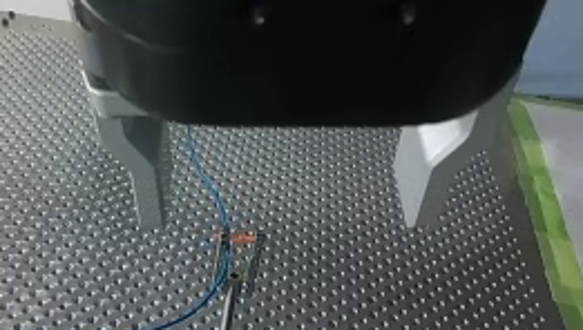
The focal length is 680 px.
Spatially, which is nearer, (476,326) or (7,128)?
(476,326)

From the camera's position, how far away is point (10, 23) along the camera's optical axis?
1044 mm

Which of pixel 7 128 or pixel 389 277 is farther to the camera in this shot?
pixel 7 128

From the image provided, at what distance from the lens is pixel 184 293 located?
64.5 cm

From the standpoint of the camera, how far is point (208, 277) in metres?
0.667

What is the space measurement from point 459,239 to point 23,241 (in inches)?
18.60

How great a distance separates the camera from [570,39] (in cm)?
116.9

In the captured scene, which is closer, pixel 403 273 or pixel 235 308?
pixel 235 308

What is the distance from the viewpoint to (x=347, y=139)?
0.919 metres

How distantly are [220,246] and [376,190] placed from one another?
0.744 ft

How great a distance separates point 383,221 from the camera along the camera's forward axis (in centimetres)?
78.7

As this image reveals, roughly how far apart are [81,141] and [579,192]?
637 millimetres

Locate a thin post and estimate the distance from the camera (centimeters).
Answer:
(226, 326), 53.5 centimeters

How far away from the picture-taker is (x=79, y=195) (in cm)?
73.4

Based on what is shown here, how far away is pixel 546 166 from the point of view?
3.101 feet

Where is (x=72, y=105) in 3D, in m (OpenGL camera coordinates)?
(-0.289, 0.079, -0.880)

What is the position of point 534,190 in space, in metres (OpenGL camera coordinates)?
(0.307, -0.033, -0.892)

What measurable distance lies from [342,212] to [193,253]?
19.0cm

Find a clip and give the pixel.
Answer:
[235, 244]
